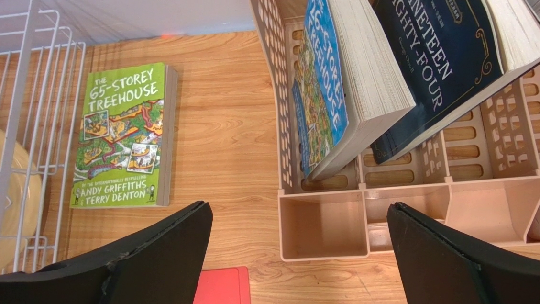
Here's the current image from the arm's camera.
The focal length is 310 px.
- depth of the peach organizer at (473, 162): 364 mm.
- the green Treehouse book at (126, 127) maximum length: 196 mm.
- width of the green Treehouse book at (126, 127): 134 mm.
- the rack at (39, 50) vs the green Treehouse book at (126, 127) farther: The rack.
